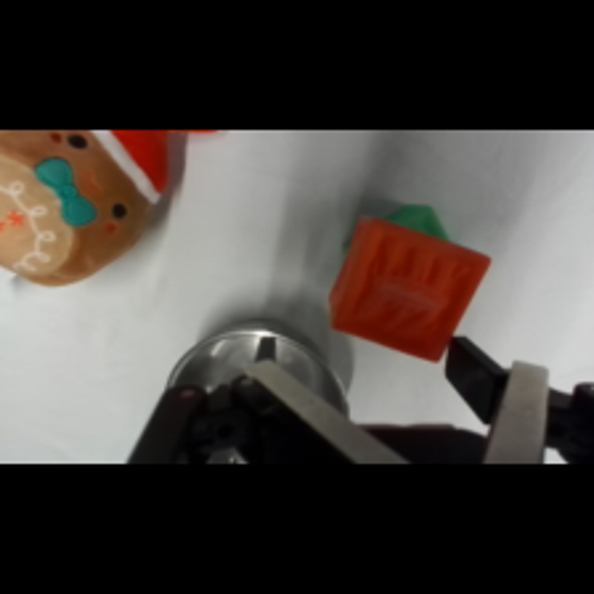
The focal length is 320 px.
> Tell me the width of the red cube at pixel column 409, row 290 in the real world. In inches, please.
The red cube at pixel column 409, row 290: about 2.3 inches.
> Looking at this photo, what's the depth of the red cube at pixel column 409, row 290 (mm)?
It's roughly 149 millimeters from the lens.
